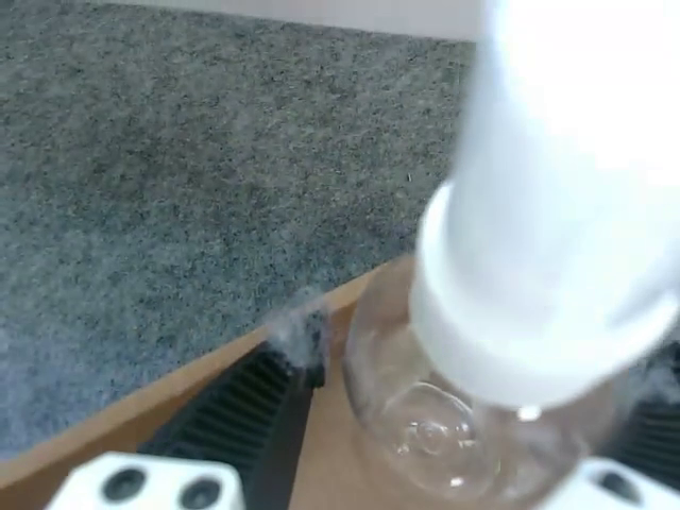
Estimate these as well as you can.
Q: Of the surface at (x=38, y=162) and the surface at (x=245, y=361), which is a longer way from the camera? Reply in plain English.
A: Checking the surface at (x=38, y=162) against the surface at (x=245, y=361), the farther from the camera turns out to be the surface at (x=38, y=162).
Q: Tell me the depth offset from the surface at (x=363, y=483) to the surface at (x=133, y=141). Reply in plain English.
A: Relative to the camera, the surface at (x=133, y=141) is deeper than the surface at (x=363, y=483) by 5.9 centimetres.
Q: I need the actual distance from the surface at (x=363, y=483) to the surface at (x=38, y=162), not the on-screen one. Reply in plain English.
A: The 3D distance between the surface at (x=363, y=483) and the surface at (x=38, y=162) comes to 17.7 centimetres.
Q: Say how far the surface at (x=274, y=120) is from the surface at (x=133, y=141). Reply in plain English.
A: distance from the surface at (x=274, y=120) to the surface at (x=133, y=141) is roughly 5.9 centimetres
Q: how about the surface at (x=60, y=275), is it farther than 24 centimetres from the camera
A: No.
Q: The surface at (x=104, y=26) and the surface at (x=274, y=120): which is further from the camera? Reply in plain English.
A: Between the surface at (x=104, y=26) and the surface at (x=274, y=120), the greater distance from the camera belongs to the surface at (x=104, y=26).
